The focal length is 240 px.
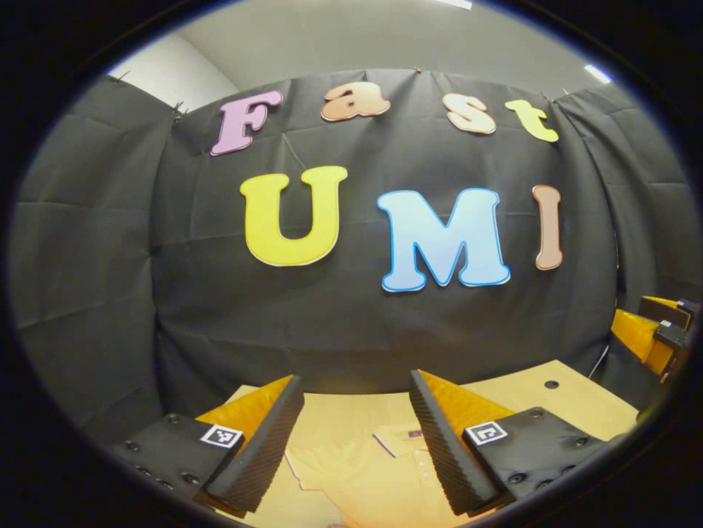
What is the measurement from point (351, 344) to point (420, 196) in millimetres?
585

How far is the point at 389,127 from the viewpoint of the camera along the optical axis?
81.8 centimetres

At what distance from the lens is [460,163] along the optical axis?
2.461 ft

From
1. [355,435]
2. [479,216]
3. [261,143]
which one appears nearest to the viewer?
[355,435]

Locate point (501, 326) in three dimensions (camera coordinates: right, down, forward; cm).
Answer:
(50.3, 23.6, 64.1)

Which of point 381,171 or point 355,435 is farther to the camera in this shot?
point 381,171

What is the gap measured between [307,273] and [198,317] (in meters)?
0.473

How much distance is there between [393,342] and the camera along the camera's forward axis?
663mm

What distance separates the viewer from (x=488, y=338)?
64.1 centimetres

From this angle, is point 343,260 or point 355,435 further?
point 343,260

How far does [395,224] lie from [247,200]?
0.542 m

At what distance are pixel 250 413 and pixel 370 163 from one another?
0.880 metres

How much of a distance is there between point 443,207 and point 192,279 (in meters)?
0.948

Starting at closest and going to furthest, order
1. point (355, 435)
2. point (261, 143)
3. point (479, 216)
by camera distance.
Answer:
point (355, 435) < point (479, 216) < point (261, 143)

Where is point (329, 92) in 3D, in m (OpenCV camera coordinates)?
(-0.117, -1.008, 0.904)

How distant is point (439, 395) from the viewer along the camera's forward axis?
0.104 meters

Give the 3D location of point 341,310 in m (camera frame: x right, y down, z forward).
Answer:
(-0.030, 0.159, 0.693)

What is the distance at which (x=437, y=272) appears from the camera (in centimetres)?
67.3

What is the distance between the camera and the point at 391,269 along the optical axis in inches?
27.53

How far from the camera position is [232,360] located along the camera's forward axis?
2.280 feet

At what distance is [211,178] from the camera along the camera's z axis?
833 mm

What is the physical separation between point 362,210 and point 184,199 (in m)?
0.786
